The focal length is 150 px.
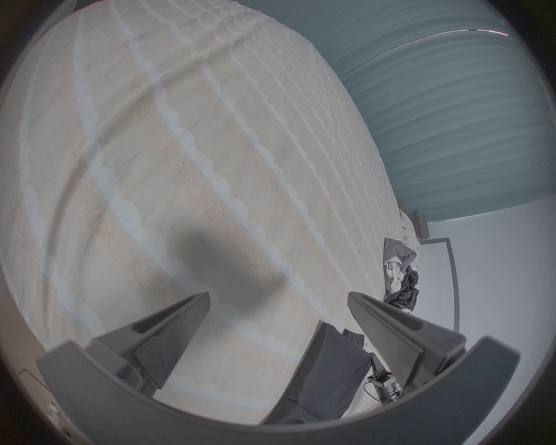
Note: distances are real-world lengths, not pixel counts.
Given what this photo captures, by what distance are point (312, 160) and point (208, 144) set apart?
0.569 feet

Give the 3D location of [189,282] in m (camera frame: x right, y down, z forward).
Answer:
(-0.068, 0.047, 0.103)

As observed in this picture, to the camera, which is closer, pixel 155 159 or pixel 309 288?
pixel 155 159

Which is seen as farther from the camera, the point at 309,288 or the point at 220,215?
the point at 309,288

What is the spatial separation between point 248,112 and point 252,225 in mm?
148

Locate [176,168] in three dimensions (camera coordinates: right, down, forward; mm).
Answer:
(-84, -45, 108)

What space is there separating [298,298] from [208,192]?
0.524 feet

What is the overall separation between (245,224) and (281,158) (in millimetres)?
107

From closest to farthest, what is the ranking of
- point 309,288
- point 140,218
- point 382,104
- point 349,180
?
1. point 140,218
2. point 309,288
3. point 349,180
4. point 382,104

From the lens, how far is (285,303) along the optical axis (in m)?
0.163

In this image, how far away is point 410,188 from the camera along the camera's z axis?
47.02 inches

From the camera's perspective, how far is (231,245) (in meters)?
0.132

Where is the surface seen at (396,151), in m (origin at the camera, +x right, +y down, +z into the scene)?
(1.095, -0.645, 1.070)

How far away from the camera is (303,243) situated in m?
0.196

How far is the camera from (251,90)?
176 millimetres

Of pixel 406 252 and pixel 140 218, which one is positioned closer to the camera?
pixel 140 218

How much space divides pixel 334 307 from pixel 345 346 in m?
0.087

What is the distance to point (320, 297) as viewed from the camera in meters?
0.206

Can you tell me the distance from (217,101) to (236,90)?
0.045 meters

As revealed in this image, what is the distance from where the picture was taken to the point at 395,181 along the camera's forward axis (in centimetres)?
124.7

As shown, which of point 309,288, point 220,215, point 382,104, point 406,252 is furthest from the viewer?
point 382,104

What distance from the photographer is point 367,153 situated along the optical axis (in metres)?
0.584

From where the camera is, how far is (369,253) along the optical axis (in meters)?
0.374
